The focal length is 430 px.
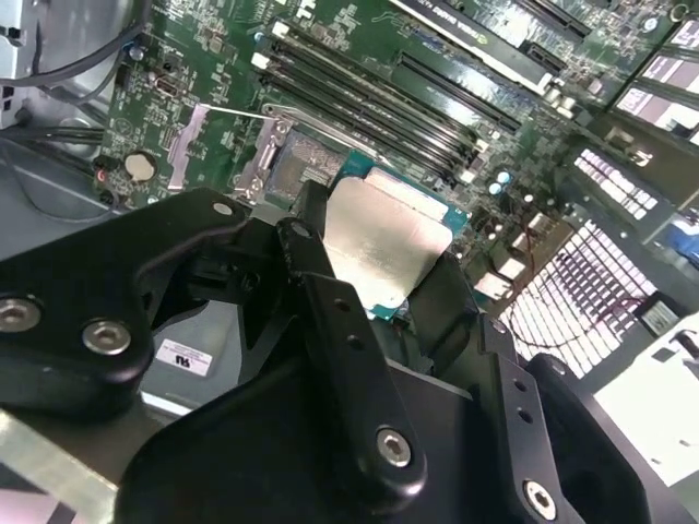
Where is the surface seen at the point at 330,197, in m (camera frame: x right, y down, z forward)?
(-0.005, -0.019, 0.134)

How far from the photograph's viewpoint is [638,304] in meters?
0.208

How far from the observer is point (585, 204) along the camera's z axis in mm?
280

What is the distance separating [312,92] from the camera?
0.905ft

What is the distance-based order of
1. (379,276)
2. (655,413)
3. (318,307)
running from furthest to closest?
(655,413) → (379,276) → (318,307)

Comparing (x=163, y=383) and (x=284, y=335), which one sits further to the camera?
(x=163, y=383)

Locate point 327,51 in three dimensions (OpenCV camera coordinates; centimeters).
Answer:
(-1.3, -12.7, 26.3)

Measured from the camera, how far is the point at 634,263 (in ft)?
0.745

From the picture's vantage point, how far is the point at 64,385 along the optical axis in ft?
0.179

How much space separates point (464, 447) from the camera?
78 mm

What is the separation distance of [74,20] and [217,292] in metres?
0.274

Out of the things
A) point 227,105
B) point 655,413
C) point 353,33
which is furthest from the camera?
point 655,413

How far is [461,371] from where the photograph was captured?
109 millimetres

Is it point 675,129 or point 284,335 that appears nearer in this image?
point 284,335

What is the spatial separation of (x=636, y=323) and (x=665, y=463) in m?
0.426

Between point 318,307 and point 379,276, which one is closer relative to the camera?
point 318,307

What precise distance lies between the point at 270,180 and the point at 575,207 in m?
0.208

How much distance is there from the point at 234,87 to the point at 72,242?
0.767 feet

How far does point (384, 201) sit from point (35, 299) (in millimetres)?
96

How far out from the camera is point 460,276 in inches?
5.48

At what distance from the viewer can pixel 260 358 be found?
0.321 ft

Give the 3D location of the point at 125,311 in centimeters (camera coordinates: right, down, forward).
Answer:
(-3.4, 0.8, 6.5)

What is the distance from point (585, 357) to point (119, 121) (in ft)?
1.061
